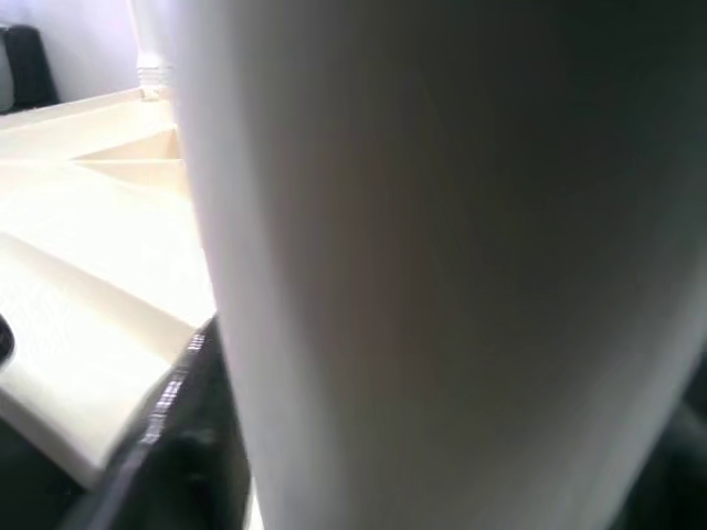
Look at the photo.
Operator: How far does the camera sit from the spot at pixel (283, 175)?
Robot: 5.7 centimeters
Operator: distance from camera to the spot at pixel (297, 158)?
Robot: 5.5 centimeters
Operator: Is the spot at pixel (373, 136) less than 10 centimeters from the camera?
Robot: yes
Operator: Find the distance between the spot at pixel (360, 85) and the camera.
Robot: 4.9 centimeters
